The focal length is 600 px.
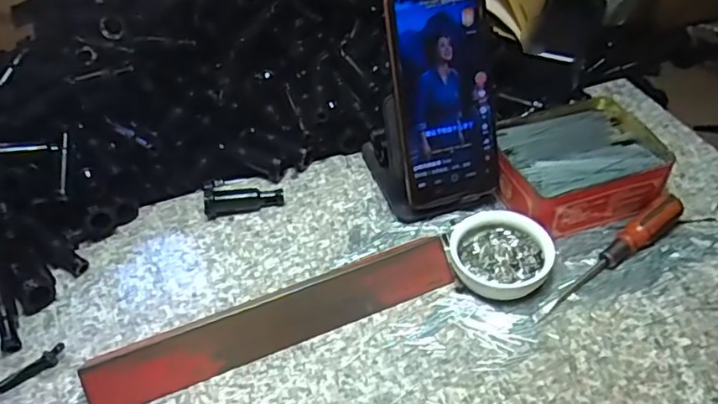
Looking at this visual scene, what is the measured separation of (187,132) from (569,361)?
0.38 metres

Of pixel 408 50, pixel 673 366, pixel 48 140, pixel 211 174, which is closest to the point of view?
pixel 673 366

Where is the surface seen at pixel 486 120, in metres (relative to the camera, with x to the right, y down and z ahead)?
(0.102, -0.065, 0.478)

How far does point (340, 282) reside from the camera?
0.43 m

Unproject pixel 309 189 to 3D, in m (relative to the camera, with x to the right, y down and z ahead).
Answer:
(-0.044, -0.011, 0.539)

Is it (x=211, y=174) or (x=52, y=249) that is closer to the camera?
(x=52, y=249)

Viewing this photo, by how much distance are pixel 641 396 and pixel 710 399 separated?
0.04 m

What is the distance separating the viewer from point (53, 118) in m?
0.51

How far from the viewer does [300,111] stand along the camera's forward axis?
559 mm

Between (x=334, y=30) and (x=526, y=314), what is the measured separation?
13.25 inches

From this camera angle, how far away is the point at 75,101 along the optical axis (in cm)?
51.9

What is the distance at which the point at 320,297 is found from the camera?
431mm

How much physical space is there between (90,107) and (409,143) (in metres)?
0.28

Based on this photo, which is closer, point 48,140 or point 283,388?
point 283,388

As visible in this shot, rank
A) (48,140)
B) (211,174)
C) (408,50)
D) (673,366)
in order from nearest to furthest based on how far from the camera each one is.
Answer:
(673,366)
(408,50)
(48,140)
(211,174)

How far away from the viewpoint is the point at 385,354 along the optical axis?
41.2 centimetres

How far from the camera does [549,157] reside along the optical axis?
496 millimetres

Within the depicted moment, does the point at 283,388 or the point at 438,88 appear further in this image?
the point at 438,88

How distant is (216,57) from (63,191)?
7.49 inches

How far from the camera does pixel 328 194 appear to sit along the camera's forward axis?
53.5cm

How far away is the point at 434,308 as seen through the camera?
437 mm

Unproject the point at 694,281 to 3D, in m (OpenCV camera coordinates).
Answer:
(0.245, 0.058, 0.441)

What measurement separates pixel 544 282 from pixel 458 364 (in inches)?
3.81
